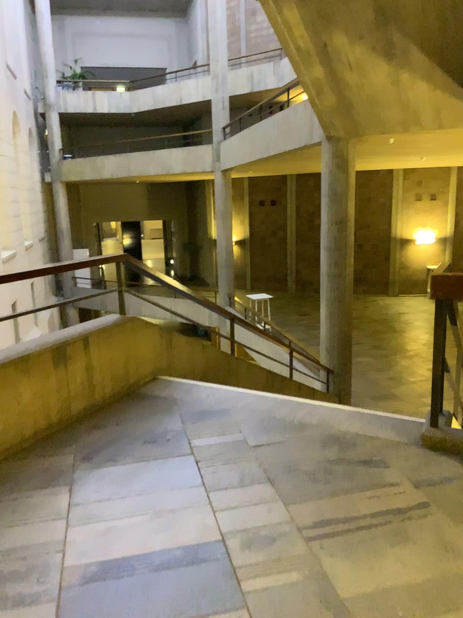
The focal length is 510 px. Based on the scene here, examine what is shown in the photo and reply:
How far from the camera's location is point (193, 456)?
8.78 ft

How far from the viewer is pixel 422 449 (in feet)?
8.79

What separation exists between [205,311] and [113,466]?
229cm

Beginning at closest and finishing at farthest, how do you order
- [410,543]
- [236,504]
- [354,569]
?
[354,569], [410,543], [236,504]

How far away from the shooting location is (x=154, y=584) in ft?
5.85

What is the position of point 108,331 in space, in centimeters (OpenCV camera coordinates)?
(-82, 19, 344)

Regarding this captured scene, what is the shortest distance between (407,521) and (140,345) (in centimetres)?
219

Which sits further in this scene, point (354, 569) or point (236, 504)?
point (236, 504)

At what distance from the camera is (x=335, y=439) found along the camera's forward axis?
2.81 m

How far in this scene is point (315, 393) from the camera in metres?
3.57

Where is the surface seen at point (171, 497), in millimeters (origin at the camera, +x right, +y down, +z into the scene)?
(-266, 874, 2301)

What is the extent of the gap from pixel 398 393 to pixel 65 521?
216 centimetres

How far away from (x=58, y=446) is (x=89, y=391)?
0.52 m

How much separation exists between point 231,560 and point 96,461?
3.35 ft

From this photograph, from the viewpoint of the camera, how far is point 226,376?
402cm

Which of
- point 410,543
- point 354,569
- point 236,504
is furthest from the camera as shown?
point 236,504

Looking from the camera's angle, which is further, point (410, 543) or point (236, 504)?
point (236, 504)

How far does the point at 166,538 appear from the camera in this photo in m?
2.02

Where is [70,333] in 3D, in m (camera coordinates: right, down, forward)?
(-0.98, 0.19, 3.15)

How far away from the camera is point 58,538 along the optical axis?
80.1 inches

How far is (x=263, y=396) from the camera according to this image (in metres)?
3.47

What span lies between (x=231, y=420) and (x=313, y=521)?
1080 mm
